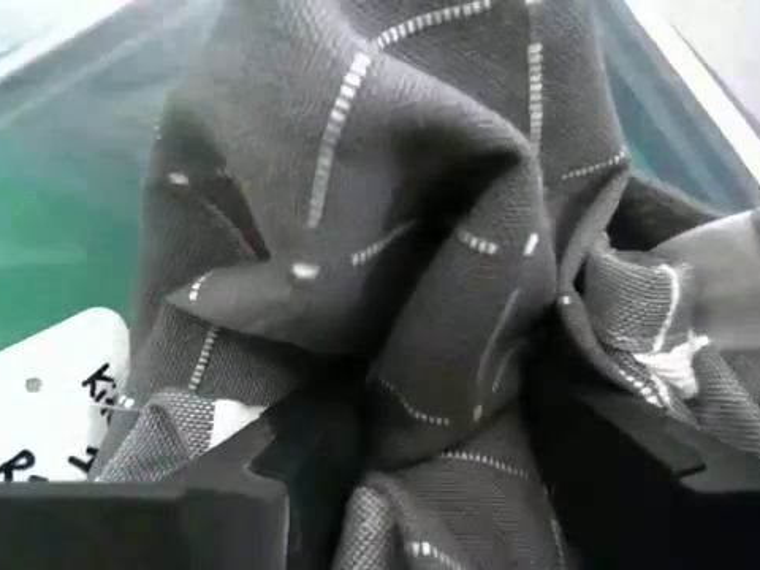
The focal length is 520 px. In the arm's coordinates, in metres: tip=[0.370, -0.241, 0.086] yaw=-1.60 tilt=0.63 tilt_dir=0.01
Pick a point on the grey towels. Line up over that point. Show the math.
Grey towels: pixel (407, 238)
Spot straight below the gripper: (447, 375)
Offset right in the picture ≈ -0.008 m
Offset up in the picture ≈ 0.019 m
Picture right, in the arm's axes = (cos(yaw), sin(yaw)) = (cos(-1.60), sin(-1.60)) = (-0.029, -1.000)
Picture up, in the arm's axes = (-sin(yaw), cos(yaw)) = (1.000, -0.029)
Move = offset right × picture right + offset up × picture up = -0.008 × (-0.029, -1.000) + 0.019 × (1.000, -0.029) = (0.019, 0.007) m
New position = tip + move = (0.370, -0.241) + (0.019, 0.007) = (0.389, -0.234) m
Distance to move = √(0.019² + 0.007²) = 0.02025 m
Lined up already (within 0.02 m)? 0.02025 ≥ 0.02, so no
